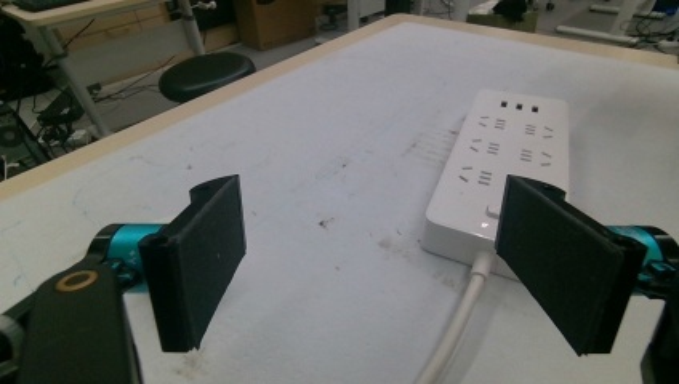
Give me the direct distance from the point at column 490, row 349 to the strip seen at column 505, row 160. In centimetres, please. Around 15 cm.
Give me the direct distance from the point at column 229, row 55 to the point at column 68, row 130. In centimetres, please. Around 104 cm.
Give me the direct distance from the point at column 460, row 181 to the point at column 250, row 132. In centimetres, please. Around 23 cm.
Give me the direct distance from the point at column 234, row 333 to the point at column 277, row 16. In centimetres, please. Around 261 cm.
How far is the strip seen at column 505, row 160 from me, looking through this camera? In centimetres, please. 27 cm or so.
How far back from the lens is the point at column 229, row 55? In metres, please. 1.20 m from the camera.
